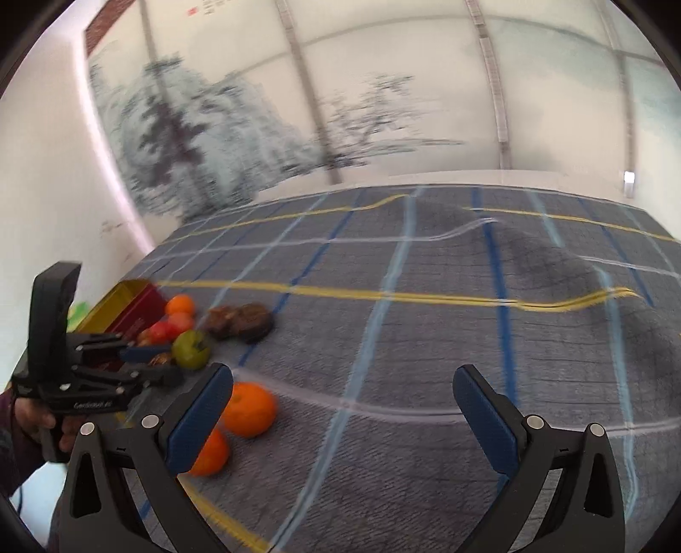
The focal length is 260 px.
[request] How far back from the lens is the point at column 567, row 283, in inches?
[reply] Approximately 6.3 inches.
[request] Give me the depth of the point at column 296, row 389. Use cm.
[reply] Approximately 18.0 centimetres.
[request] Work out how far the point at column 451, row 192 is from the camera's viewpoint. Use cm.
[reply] Approximately 40.8 centimetres.
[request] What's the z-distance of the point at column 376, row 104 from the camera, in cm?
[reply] Approximately 55.9 centimetres.
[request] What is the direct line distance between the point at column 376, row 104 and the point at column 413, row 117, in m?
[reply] Approximately 0.102 metres.
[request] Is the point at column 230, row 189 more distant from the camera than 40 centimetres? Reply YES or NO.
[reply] YES.
